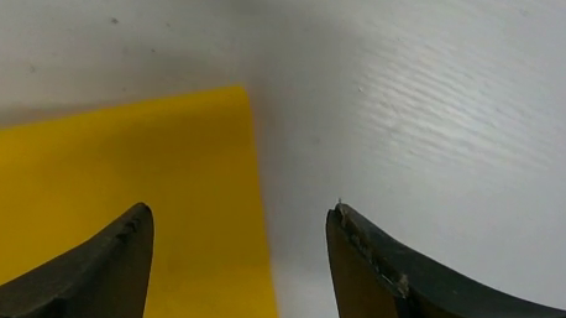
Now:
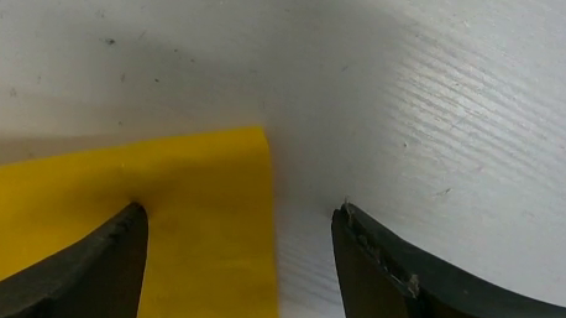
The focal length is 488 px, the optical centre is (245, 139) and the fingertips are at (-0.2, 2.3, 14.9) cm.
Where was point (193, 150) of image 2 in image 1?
[187, 107]
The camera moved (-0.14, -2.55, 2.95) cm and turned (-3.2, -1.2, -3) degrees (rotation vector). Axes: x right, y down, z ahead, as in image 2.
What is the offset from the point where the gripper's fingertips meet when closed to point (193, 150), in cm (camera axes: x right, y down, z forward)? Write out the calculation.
In image 1: (187, 107)
Lens distortion: small
With the camera's turn undone = (187, 107) rotated by (3.2, 1.2, 3) degrees = (200, 77)
Disparity in y = 77 − 150 = -73 px
Pixels from centre = 77 − 139 = -62 px
Depth = (focal length × move down − pixels from centre × move ahead) ÷ disparity = (488 × (-2.55) − (-62) × 2.95) ÷ (-73) = (-1244.4 − (-182.9)) ÷ (-73) = -1061.5 ÷ (-73) = 14.5 cm
Right of the camera = (x − centre x) × depth ÷ focal length = (193 − 245) × 14.5 ÷ 488 = -1.5 cm
Down from the camera = (y − centre y) × depth ÷ focal length = (150 − 139) × 14.5 ÷ 488 = 0.3 cm
From the fingertips = (right, down, depth) − fingertips = (-1.5, 0.3, 14.5) − (-0.2, 2.3, 14.9) = (-1.3, -2.0, -0.4) cm
Between the fingers? maybe
